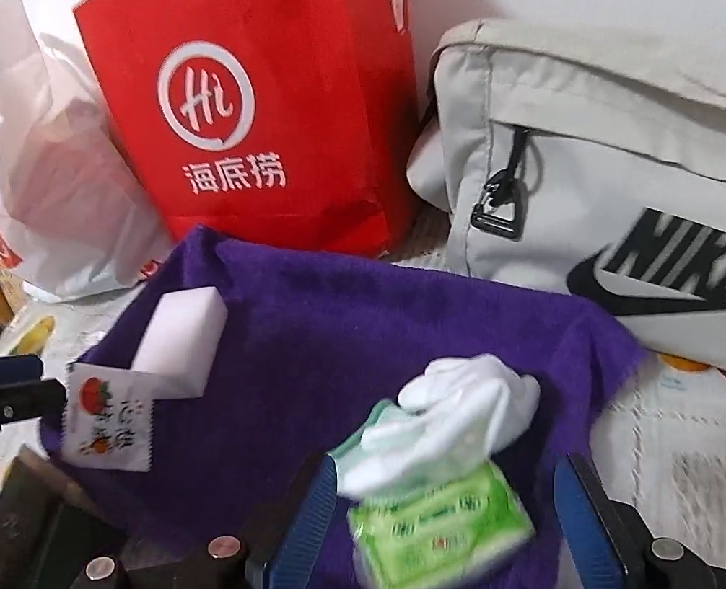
What's nearer the camera in this picture, the small strawberry-print sachet at (x=108, y=419) or the green wipes pack at (x=437, y=527)?
a: the small strawberry-print sachet b: the green wipes pack
b
Could you figure out which of the grey Nike bag at (x=667, y=202) and the white sponge block at (x=180, y=339) is farther away?
a: the white sponge block b: the grey Nike bag
a
Please determine how far apart the small strawberry-print sachet at (x=108, y=419) and the green wipes pack at (x=437, y=527) are.
a: 954 millimeters b: 208 millimeters c: 446 millimeters
b
what is distance of the red paper bag at (x=263, y=109) to the camera
a: 146 millimeters b: 275 millimeters
b
The spot at pixel (x=522, y=485) and the purple towel at (x=365, y=332): which is further from the camera?
a: the spot at pixel (x=522, y=485) b: the purple towel at (x=365, y=332)
b
The white sock at (x=480, y=398) — depth?
a: 169 millimeters b: 101 millimeters
a
How far is it from the purple towel at (x=365, y=332) over to the grey Nike bag at (x=667, y=202)?
a: 792 millimeters b: 102 millimeters c: 202 millimeters d: 400 millimeters
c
